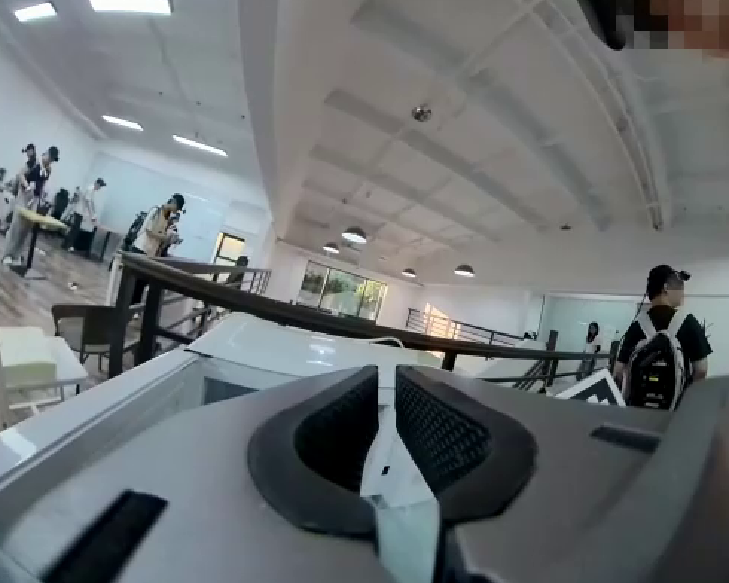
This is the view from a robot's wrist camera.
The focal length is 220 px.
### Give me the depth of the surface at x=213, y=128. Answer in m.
3.77m

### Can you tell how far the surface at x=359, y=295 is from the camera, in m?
6.58m

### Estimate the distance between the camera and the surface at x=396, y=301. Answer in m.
6.75m

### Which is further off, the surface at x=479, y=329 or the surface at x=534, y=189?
the surface at x=479, y=329

